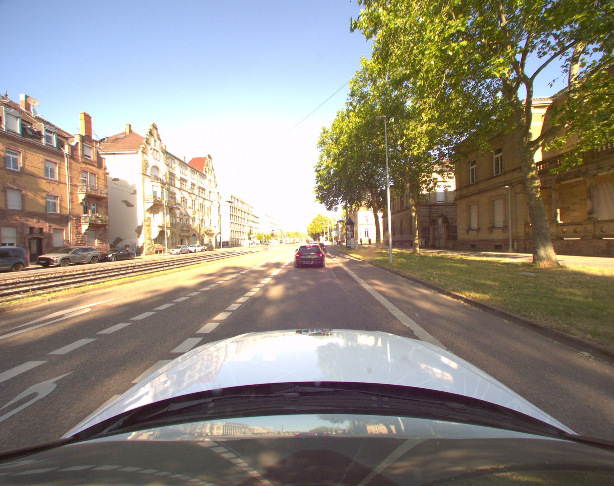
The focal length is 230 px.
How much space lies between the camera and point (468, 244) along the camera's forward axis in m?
20.3

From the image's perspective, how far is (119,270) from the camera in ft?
48.7

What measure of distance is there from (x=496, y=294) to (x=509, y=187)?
572 inches

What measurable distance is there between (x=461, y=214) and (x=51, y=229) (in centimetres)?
4034

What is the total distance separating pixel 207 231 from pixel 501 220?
57500 mm

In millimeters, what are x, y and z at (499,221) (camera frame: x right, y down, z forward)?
(14030, -1488, 17129)

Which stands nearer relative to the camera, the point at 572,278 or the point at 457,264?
the point at 572,278

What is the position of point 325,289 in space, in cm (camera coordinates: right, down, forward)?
(46, 152, 736)

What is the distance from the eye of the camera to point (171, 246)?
141 feet

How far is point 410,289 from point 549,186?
13.2 meters

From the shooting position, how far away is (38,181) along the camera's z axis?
73.4 feet

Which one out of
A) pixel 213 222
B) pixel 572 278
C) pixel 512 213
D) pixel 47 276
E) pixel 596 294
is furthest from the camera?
pixel 213 222

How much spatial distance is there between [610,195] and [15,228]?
4337cm

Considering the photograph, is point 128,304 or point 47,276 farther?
point 47,276

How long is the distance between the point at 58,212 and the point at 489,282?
1439 inches

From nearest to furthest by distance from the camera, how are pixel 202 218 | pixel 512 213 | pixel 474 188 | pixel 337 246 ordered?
pixel 512 213 → pixel 474 188 → pixel 337 246 → pixel 202 218

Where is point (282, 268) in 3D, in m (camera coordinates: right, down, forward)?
(-1.77, 1.57, 13.91)

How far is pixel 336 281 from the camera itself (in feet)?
29.3

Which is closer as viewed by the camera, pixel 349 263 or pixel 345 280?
pixel 345 280

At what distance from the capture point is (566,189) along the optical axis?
559 inches

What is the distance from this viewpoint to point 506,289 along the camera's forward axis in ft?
19.3

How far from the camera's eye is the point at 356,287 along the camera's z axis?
24.8 feet

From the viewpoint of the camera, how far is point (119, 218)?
35591 millimetres
